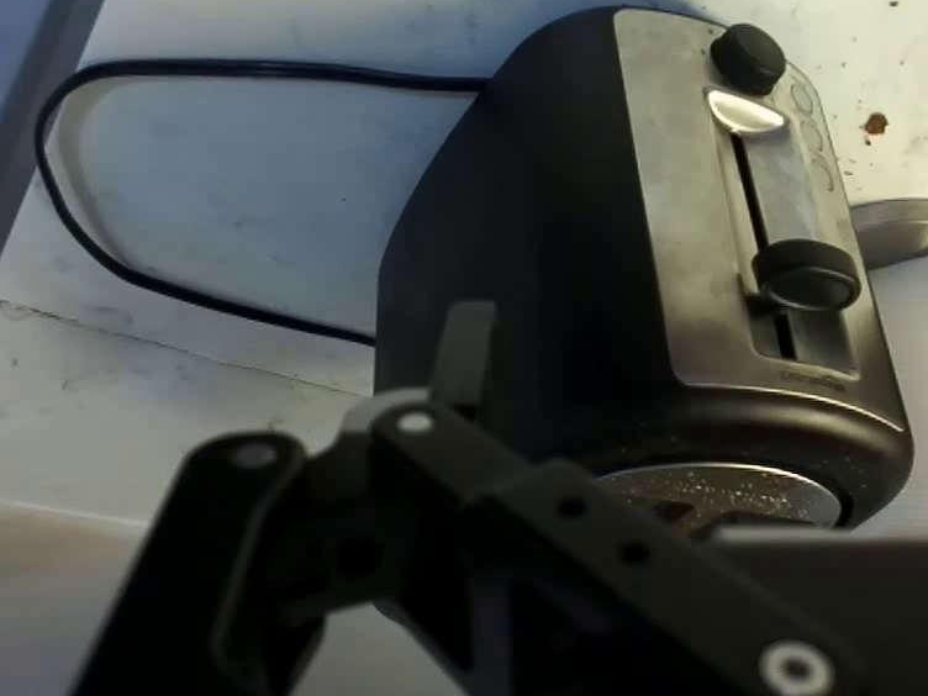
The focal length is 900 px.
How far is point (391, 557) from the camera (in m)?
0.117
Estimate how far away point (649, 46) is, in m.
0.334
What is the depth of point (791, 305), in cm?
28.2
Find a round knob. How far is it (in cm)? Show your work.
Pixel: (747, 59)
Opposite edges: (722, 35), (775, 84)
Size in pixels = √((775 − 722)² + (84 − 35)²) = 72 px
Real size ≈ 2.7 cm
Depth = focal length × real size ÷ size in pixels = 900 × 2.7 ÷ 72 = 33.8 cm
